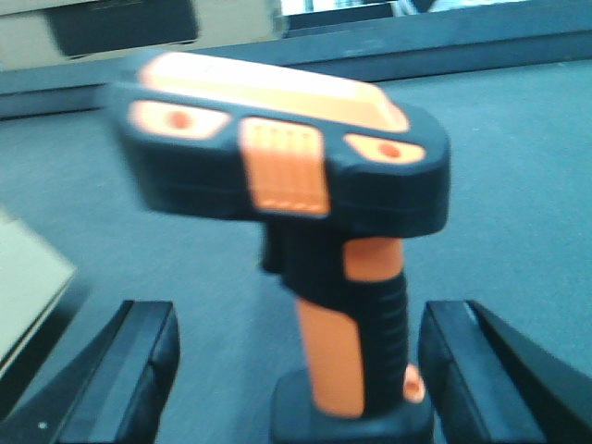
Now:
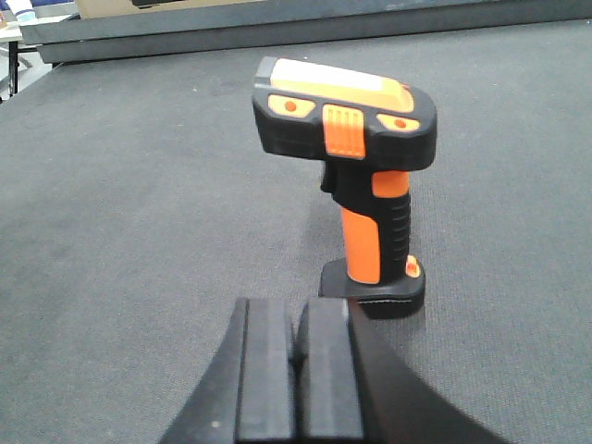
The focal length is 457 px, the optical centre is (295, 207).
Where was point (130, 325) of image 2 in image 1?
out of view
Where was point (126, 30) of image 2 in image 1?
[52, 82]
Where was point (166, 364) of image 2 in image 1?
out of view
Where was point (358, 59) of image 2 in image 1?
hidden
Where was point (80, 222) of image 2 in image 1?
out of view
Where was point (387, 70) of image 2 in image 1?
hidden
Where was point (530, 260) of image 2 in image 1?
hidden
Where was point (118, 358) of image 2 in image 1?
out of view
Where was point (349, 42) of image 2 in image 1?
hidden
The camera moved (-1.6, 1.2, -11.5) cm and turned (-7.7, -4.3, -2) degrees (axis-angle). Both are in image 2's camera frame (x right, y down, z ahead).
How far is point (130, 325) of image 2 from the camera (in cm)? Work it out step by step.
In image 1: out of view, so can't triangulate
Depth by eye: about 36.6 cm
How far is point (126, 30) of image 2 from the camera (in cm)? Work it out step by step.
In image 1: (52, 82)
Lens distortion: small
Without the rotation = (52, 82) rotated by (7.7, 4.3, 2) degrees = (90, 11)
Shift in x = 90 - 126 = -36 px
Pixels from centre = 90 - 295 = -205 px
Depth = (focal length * move right - pixels from centre * move ahead) / shift = (457 * (-1.6) - (-205) * (-11.5)) / (-36) = (-731.2 - 2357.5) / (-36) = -3088.7 / (-36) = 85.8 cm
